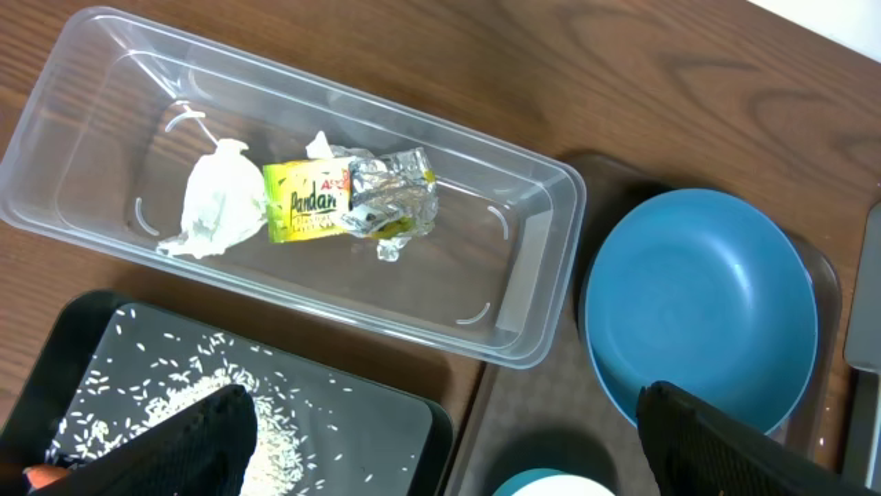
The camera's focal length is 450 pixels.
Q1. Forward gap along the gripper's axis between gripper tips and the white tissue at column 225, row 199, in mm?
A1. 219 millimeters.

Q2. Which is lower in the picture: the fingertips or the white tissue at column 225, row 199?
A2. The fingertips.

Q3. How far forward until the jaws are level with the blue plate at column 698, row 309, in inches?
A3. 10.3 inches.

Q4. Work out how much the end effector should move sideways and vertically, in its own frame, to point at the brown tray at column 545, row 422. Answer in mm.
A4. 84 millimeters to the right, 216 millimeters down.

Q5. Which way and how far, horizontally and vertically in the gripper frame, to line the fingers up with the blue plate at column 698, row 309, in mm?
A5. 226 millimeters to the right, 150 millimeters down.

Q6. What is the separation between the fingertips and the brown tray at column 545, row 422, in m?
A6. 0.302 meters.

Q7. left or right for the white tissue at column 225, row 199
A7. Left.

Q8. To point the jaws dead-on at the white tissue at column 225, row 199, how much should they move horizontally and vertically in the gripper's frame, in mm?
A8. 150 millimeters to the left, 32 millimeters down.

